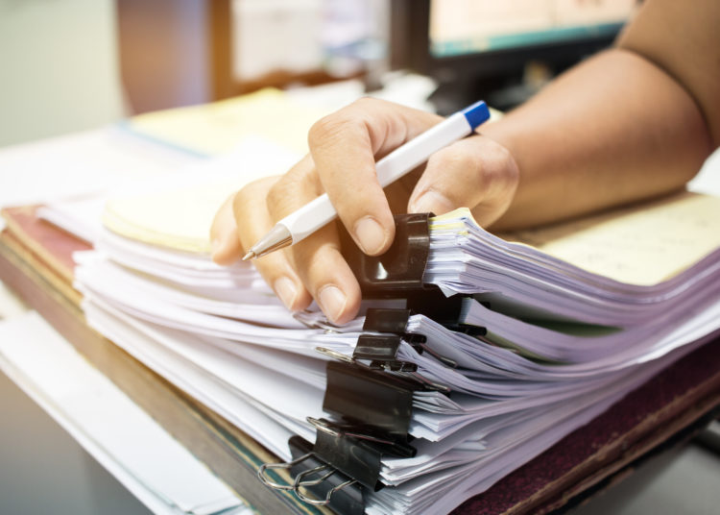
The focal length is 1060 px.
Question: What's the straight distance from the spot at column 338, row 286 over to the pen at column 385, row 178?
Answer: about 6.3 centimeters

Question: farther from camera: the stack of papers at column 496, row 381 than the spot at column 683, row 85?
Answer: no

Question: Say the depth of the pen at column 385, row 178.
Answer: about 46.5 centimeters

